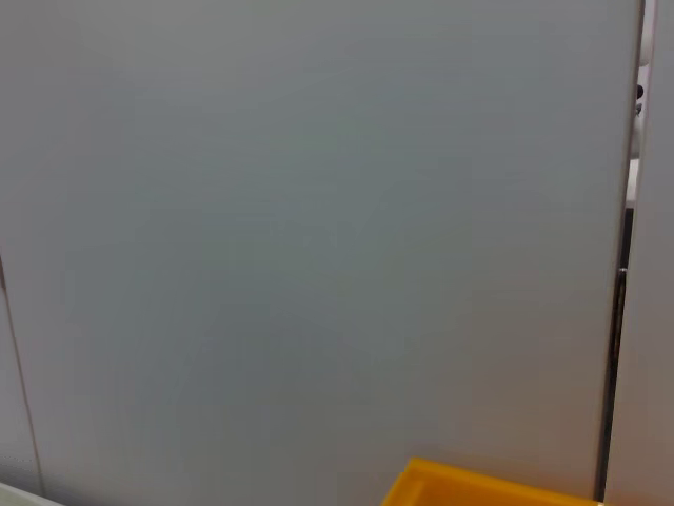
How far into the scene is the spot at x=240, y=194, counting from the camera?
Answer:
36.0 cm.
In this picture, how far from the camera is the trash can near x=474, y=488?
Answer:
33.5 cm.
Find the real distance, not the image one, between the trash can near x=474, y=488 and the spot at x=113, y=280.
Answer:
25.5 cm.
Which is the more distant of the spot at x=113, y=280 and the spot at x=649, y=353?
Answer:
The spot at x=113, y=280.
